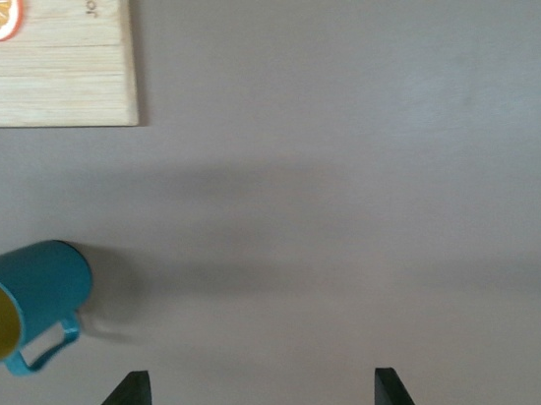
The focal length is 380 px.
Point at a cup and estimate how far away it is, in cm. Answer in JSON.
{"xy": [29, 289], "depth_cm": 29.6}
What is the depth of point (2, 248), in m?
0.372
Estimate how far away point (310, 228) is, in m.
0.336
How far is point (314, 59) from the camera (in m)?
0.302
